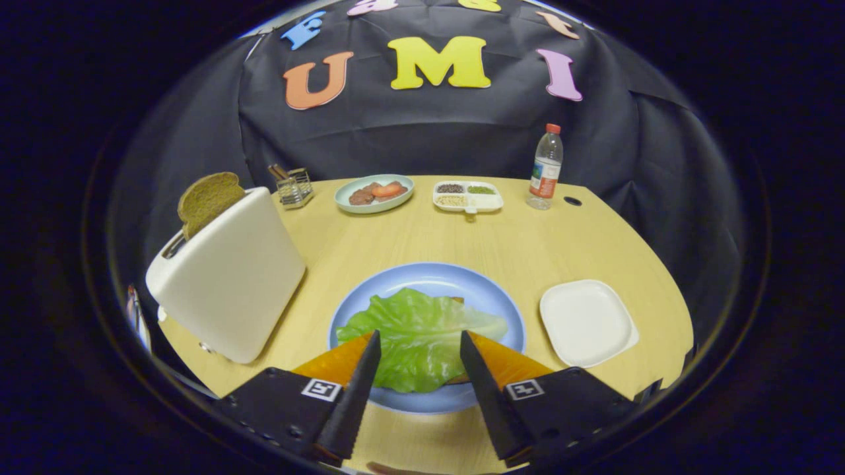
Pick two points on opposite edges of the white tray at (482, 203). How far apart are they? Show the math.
Physical span ≈ 16.7 cm
Opposite edges: (432, 195), (501, 198)
Span in the image = √((501 − 432)² + (198 − 195)²) = 69 px
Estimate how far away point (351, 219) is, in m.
0.457
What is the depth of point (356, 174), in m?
0.771
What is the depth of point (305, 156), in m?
0.706
